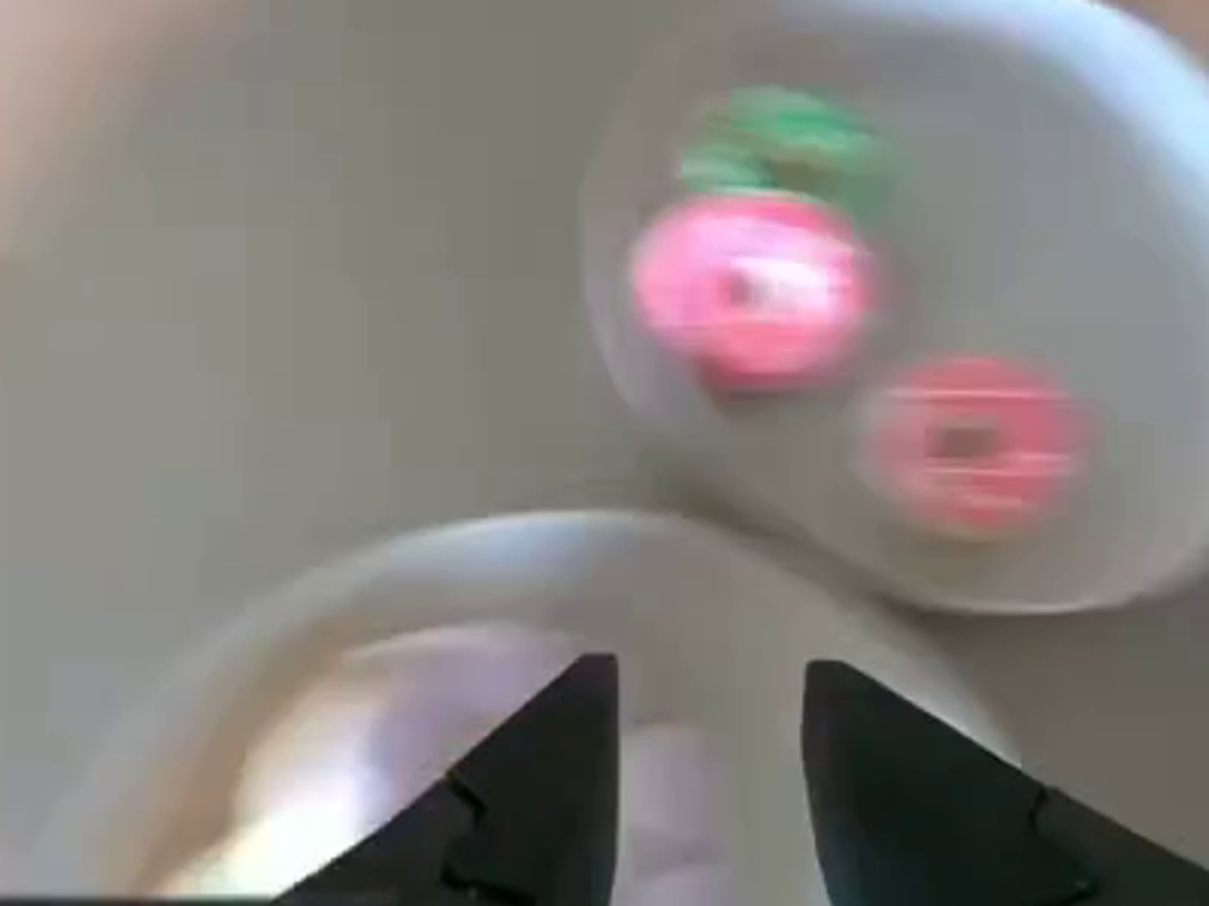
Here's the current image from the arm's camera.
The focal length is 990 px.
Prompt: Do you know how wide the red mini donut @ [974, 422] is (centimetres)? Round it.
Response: 6cm.

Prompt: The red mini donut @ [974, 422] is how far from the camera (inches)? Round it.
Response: 10in.

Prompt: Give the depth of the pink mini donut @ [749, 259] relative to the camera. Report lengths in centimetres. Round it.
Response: 25cm.

